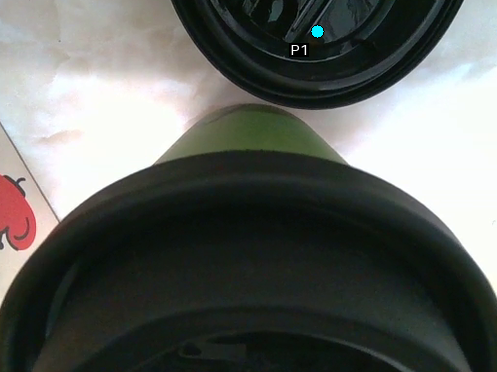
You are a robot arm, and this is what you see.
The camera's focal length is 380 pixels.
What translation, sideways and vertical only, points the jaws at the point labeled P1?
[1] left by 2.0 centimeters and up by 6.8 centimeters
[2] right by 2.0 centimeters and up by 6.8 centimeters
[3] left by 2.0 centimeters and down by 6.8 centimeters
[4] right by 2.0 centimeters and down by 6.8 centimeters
[2] right by 2.0 centimeters and up by 6.8 centimeters
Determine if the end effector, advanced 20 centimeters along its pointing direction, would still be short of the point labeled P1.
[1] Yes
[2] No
[2] No
